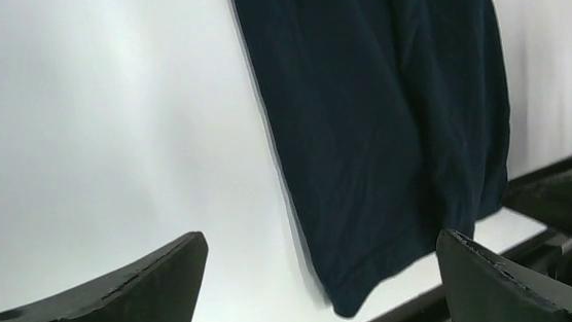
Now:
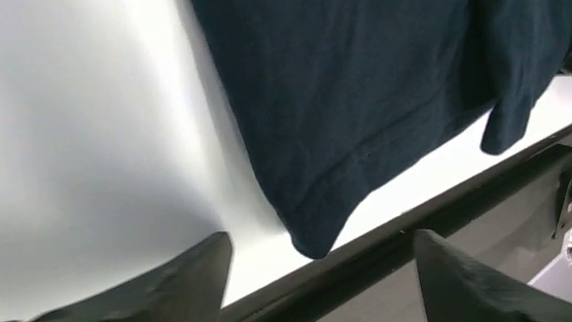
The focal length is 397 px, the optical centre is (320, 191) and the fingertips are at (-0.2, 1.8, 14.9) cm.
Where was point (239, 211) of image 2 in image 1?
[307, 293]
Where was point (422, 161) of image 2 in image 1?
[413, 265]
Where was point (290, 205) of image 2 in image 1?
[333, 284]
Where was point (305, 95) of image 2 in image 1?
[340, 223]
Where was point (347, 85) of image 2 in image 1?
[364, 218]
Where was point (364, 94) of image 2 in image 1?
[374, 223]
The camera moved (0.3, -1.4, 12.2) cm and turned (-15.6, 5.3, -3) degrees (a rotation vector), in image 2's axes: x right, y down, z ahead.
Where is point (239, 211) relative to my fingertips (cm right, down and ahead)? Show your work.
In image 1: (307, 293)
Lens distortion: small
Corrected for the turn = (307, 293) rotated by (15.6, -5.3, 3) degrees = (268, 181)
Shift in y = 181 - 211 = -30 px
Pixels from centre = 181 - 191 = -10 px
Depth = (focal length * move down - pixels from centre * move ahead) / shift = (397 * (-1.4) - (-10) * 12.2) / (-30) = (-555.8 - (-122)) / (-30) = -433.8 / (-30) = 14.5 cm
Right of the camera = (x - centre x) * depth / focal length = (239 - 320) * 14.5 / 397 = -3.0 cm
Down from the camera = (y - centre y) * depth / focal length = (211 - 191) * 14.5 / 397 = 0.7 cm
Offset = (right, down, depth) - fingertips = (-3.0, 0.7, 14.5) - (-0.2, 1.8, 14.9) = (-2.8, -1.1, -0.4) cm
Is that point where the fingertips would close? maybe
